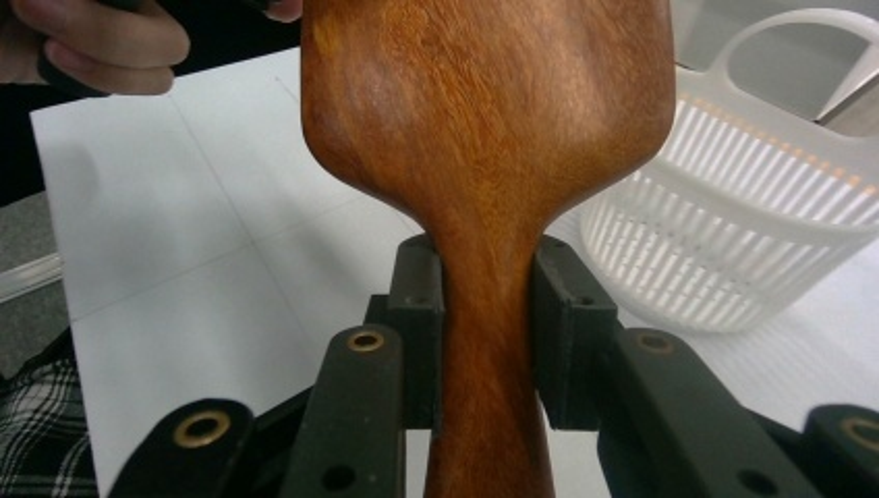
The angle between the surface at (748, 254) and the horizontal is 86°.
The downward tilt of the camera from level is 49°.
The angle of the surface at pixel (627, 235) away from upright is 1°.
